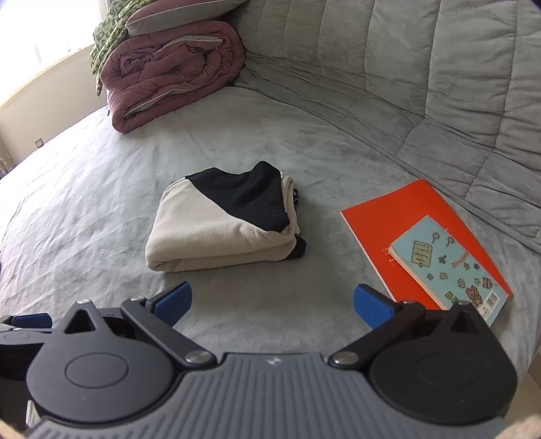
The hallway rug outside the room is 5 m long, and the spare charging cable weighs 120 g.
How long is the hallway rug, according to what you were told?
The hallway rug is 5 m long.
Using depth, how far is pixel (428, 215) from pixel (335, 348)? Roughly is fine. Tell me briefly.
Around 22 cm.
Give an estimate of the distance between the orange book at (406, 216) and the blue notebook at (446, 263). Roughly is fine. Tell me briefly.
Just about 9 cm.
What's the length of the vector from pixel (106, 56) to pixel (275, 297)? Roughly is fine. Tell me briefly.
Close to 88 cm.
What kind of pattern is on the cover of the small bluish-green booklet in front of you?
A floral pattern
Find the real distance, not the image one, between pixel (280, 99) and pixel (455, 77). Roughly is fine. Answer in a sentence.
It comes to 44 cm.
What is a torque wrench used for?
A torque wrench is used to tighten bolts or nuts to a specific torque.
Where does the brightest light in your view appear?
The brightest light is at the upper left of the view.
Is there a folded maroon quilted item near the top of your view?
Yes, there is.
